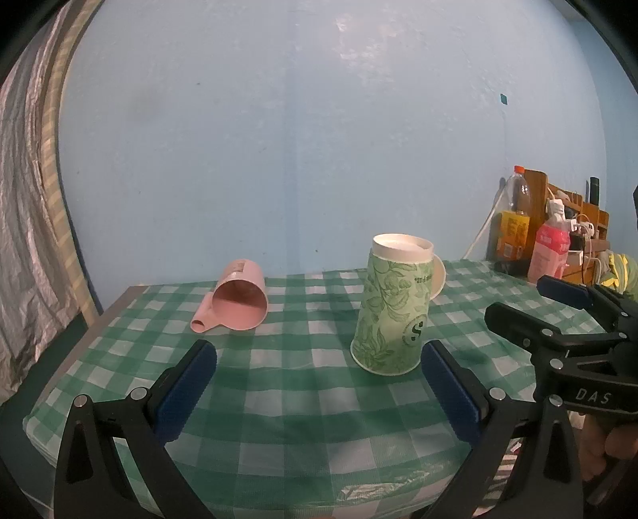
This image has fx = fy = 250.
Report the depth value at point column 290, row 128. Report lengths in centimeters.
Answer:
Approximately 37.8 centimeters
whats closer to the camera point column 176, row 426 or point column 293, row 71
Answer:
Point column 176, row 426
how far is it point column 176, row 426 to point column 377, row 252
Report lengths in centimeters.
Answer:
Approximately 19.3 centimeters
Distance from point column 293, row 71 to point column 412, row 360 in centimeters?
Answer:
Approximately 48.3 centimeters
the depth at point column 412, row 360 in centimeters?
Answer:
Approximately 22.9 centimeters
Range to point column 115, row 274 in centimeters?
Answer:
Approximately 40.0 centimeters
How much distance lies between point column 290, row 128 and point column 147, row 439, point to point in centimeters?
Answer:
Approximately 44.4 centimeters
